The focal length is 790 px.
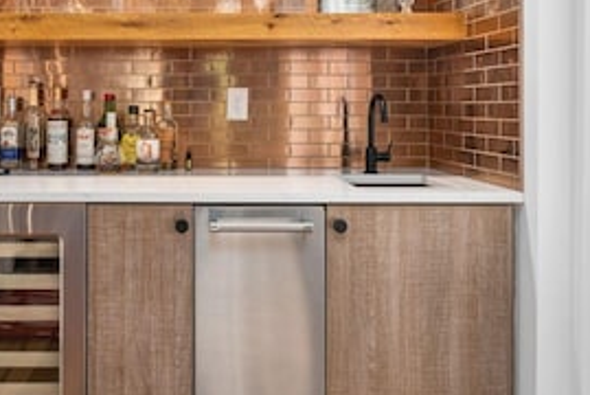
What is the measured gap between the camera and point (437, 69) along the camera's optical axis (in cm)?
308

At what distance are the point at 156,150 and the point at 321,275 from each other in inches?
37.5

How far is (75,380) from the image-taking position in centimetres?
228

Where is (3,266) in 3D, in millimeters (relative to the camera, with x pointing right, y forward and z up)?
(-849, 2246, -202)

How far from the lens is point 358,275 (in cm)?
235

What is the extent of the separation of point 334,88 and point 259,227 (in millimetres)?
994

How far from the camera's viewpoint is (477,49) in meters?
2.66

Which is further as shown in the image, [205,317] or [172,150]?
[172,150]

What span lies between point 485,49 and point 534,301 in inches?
31.3

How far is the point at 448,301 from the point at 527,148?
19.3 inches

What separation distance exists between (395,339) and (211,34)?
111 cm

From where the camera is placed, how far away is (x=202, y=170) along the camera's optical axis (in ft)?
10.0

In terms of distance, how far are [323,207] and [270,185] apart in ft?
0.90

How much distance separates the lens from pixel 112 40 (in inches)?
104

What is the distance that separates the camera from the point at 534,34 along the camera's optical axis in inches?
89.9

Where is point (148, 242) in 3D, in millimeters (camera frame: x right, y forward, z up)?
(-428, 2277, -128)

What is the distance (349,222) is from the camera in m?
2.34

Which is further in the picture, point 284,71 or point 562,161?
point 284,71

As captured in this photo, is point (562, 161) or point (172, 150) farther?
point (172, 150)

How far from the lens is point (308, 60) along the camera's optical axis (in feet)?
10.1

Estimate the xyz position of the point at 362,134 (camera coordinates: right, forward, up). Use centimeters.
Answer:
(26, 314, 25)
